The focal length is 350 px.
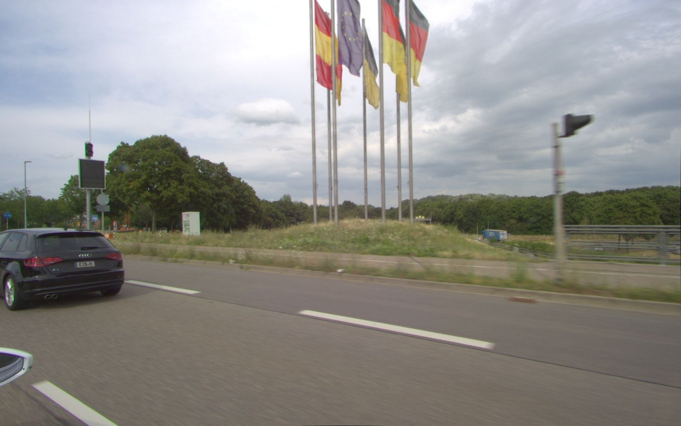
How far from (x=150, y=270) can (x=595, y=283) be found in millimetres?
12139

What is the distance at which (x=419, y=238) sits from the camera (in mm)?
20913

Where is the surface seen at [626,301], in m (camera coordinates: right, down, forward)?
(5.22, 1.43, 6.36)

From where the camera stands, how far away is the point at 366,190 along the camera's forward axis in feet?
109

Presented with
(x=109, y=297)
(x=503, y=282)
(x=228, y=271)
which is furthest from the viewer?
(x=228, y=271)

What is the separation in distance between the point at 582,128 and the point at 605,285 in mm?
3109

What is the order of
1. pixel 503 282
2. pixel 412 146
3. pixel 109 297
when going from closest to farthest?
pixel 109 297 < pixel 503 282 < pixel 412 146

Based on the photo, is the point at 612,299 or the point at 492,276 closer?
the point at 612,299

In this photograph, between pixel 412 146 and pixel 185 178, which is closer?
pixel 412 146

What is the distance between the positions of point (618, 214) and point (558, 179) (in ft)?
281

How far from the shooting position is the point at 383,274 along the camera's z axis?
9315 mm

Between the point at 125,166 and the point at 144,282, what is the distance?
38357mm

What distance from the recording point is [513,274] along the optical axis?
8.06 meters

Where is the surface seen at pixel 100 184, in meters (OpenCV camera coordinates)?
(-14.76, -2.07, 21.33)

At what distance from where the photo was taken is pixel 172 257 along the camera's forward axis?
46.2ft

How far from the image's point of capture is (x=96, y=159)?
21.2 m

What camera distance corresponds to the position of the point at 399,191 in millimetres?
31272

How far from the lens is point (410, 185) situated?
91.1 feet

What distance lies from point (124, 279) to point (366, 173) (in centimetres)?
2791

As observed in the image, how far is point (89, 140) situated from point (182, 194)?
19.6 m

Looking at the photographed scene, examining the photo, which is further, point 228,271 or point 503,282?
point 228,271

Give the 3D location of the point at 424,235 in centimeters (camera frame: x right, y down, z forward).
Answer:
(541, 100, 2269)

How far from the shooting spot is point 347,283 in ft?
29.1
